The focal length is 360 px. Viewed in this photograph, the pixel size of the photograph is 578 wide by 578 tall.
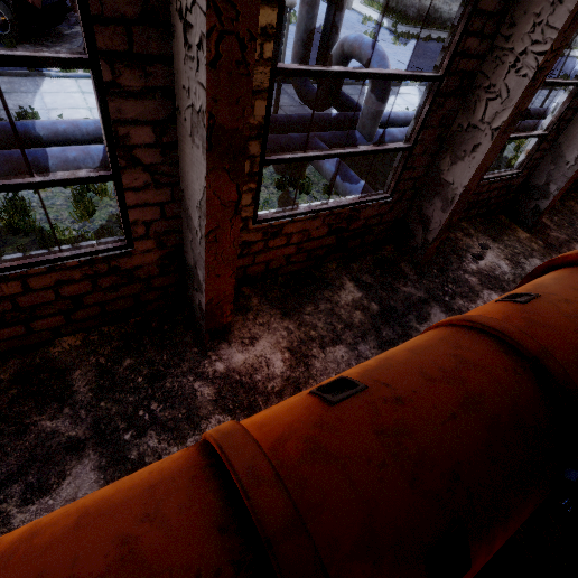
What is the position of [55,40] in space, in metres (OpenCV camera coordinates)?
(-7.95, -8.51, 12.90)

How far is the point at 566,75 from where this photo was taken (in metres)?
26.8

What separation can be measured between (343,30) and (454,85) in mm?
22555

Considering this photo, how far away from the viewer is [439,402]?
9.74 feet

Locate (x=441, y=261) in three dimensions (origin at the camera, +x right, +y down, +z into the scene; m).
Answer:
(3.44, -0.61, 7.80)

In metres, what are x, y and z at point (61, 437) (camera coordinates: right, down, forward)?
(-2.64, 1.73, 4.39)

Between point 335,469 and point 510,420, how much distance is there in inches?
66.3

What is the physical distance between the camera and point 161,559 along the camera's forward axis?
205 centimetres

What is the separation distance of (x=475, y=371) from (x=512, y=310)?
4.58 feet

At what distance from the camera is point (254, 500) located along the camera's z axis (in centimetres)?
226

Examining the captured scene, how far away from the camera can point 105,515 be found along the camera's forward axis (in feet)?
7.61

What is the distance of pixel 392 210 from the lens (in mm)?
6878

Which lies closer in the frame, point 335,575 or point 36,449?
point 335,575

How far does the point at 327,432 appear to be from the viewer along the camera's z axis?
8.91 feet

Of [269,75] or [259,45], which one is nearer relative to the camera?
[259,45]

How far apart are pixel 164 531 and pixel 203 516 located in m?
0.22

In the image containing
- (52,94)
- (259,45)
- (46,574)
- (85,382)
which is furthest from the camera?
(52,94)

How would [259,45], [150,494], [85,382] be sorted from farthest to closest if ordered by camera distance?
1. [85,382]
2. [259,45]
3. [150,494]

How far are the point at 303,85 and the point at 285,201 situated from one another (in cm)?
483

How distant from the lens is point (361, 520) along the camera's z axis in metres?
2.30

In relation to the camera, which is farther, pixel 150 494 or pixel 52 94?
pixel 52 94

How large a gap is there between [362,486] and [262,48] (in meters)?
4.03

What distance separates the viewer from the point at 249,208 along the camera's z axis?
5079mm
